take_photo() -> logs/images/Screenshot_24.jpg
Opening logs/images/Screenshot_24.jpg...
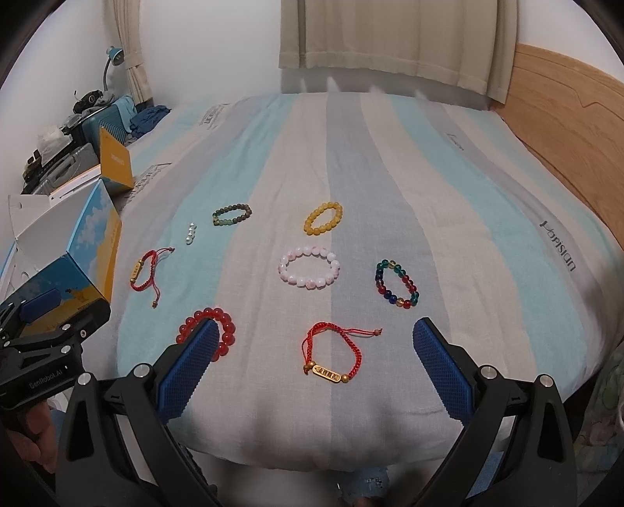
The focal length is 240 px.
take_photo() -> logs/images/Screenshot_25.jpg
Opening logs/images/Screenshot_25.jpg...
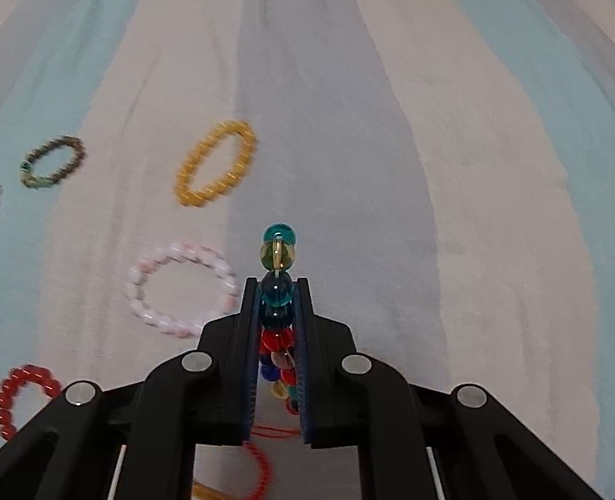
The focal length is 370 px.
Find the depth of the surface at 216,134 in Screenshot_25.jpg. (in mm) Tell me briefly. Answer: Close to 277 millimetres.
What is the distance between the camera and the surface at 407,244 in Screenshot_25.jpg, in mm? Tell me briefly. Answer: I'd say 255 millimetres.
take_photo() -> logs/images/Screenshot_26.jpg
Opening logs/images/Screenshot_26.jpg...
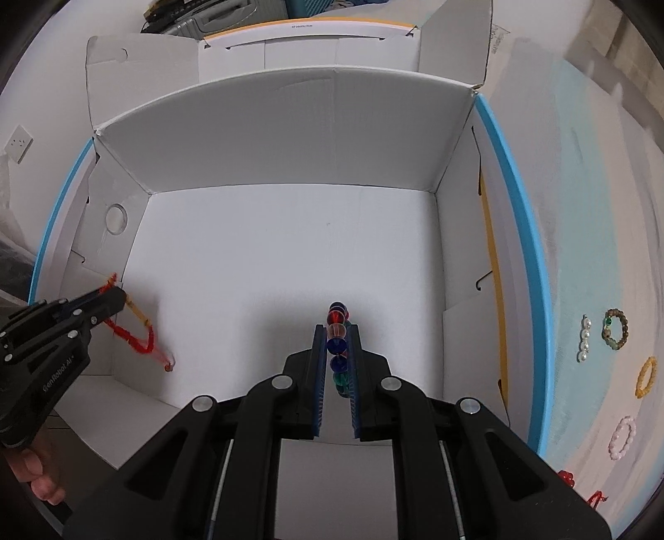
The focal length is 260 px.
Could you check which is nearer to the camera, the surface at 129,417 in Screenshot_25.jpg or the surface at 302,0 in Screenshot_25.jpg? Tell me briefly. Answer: The surface at 129,417 in Screenshot_25.jpg is in front.
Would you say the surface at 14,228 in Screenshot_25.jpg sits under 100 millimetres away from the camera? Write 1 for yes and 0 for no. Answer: 0
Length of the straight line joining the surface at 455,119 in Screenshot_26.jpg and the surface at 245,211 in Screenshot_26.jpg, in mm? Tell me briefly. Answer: I get 195 millimetres.
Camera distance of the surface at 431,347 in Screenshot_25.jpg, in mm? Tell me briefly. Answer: Approximately 231 millimetres.
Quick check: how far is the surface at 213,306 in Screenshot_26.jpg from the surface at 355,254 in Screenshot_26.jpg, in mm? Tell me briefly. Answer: About 129 millimetres.
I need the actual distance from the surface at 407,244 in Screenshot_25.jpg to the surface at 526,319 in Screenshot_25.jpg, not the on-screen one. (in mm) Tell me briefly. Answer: Best guess: 107 millimetres.
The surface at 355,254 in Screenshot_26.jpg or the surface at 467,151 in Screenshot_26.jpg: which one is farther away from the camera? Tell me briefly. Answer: The surface at 355,254 in Screenshot_26.jpg is farther.
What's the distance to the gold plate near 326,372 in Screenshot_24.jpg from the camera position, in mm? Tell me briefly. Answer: Maybe 217 millimetres.
